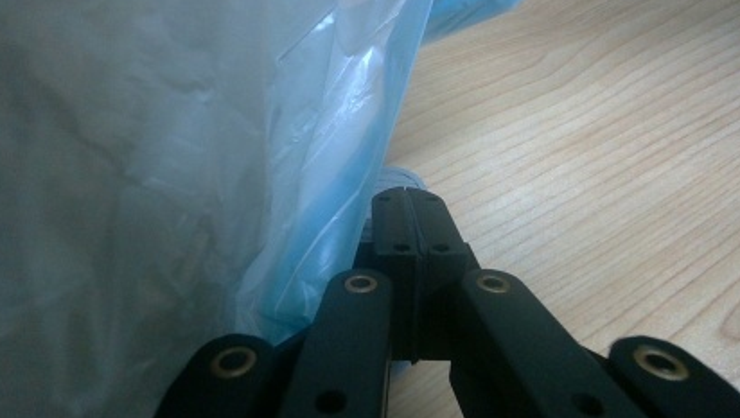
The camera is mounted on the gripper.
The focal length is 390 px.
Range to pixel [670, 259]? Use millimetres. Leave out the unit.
127
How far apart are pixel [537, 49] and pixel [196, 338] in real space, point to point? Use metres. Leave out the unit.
0.197
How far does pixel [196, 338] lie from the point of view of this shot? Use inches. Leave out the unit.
4.3
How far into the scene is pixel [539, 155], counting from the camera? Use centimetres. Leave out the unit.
15.7
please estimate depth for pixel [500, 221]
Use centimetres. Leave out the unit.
14.1
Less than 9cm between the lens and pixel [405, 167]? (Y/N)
N
